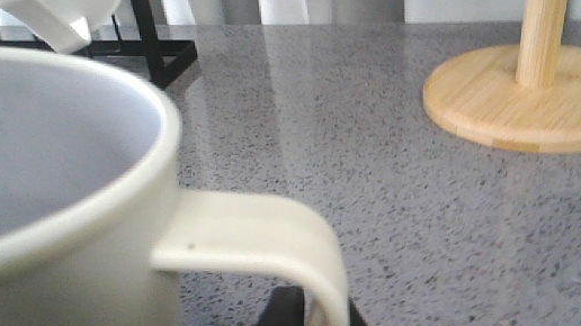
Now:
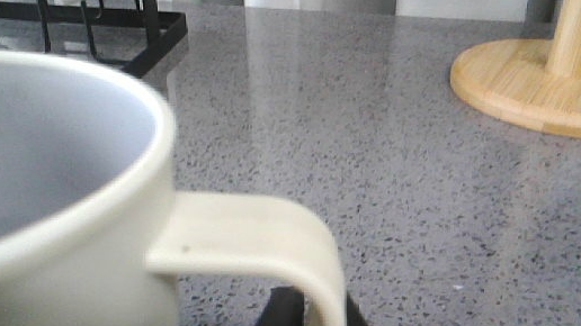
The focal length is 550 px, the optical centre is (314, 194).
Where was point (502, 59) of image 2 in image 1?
[476, 70]
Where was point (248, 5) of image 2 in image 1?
[264, 21]
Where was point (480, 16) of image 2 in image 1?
[484, 17]
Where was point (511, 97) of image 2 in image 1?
[466, 113]
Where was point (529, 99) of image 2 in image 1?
[483, 115]
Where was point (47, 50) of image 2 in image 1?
hidden
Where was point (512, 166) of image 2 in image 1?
[446, 186]
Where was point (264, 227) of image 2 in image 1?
moved
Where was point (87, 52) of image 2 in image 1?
hidden
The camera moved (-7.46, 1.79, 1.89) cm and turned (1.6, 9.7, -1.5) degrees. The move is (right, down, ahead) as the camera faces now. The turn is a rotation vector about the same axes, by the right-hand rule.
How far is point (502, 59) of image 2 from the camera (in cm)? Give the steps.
Match in image 1: (476, 70)
Lens distortion: small
With the camera's turn undone = (476, 70) rotated by (-1.6, -9.7, 1.5) degrees = (381, 93)
Parallax in x = 381 − 502 = -121 px
Pixels from centre = 381 − 314 = 67 px
Depth = (focal length × move right − pixels from centre × move ahead) / parallax = (550 × (-7.46) − 67 × 1.89) / (-121) = (-4103 − 126.63) / (-121) = -4229.63 / (-121) = 35.0 cm
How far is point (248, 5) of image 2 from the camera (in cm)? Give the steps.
Match in image 1: (264, 21)
Lens distortion: small
With the camera's turn undone = (264, 21) rotated by (-1.6, -9.7, 1.5) degrees = (173, 30)
Parallax in x = 173 − 248 = -75 px
Pixels from centre = 173 − 314 = -141 px
Depth = (focal length × move right − pixels from centre × move ahead) / parallax = (550 × (-7.46) − (-141) × 1.89) / (-75) = (-4103 − (-266.49)) / (-75) = -3836.51 / (-75) = 51.2 cm
